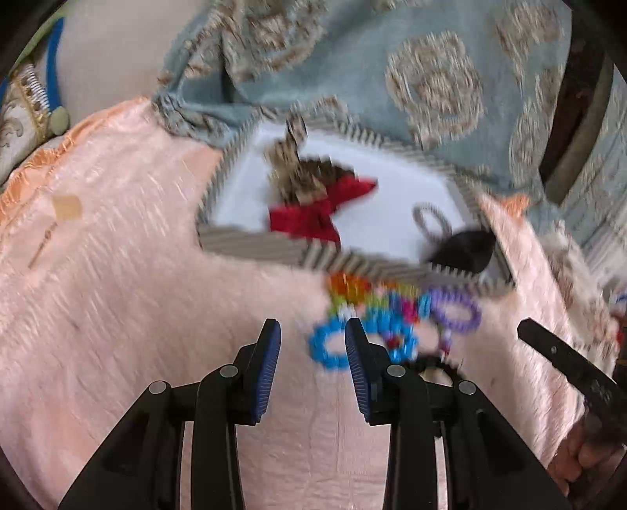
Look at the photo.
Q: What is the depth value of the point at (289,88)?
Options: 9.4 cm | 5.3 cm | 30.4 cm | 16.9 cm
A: 30.4 cm
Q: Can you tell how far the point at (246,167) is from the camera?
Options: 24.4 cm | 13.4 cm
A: 24.4 cm
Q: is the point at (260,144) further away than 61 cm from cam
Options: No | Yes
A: No
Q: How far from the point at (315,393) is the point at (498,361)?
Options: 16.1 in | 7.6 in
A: 7.6 in
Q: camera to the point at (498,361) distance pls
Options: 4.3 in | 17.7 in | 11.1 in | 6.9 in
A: 6.9 in
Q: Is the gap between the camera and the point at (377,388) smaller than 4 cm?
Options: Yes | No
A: No
